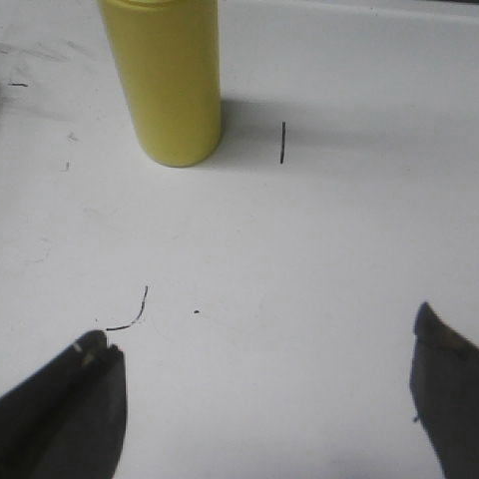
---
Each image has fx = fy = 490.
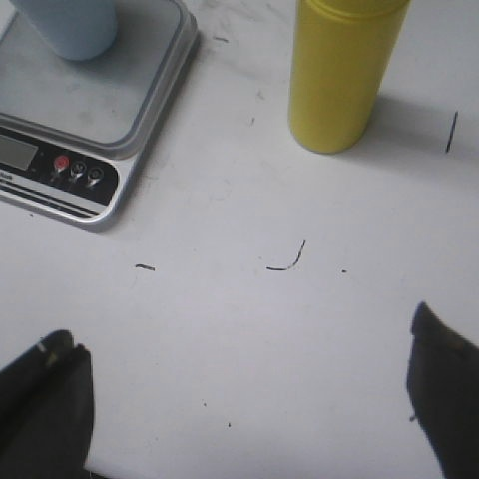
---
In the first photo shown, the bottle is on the left.
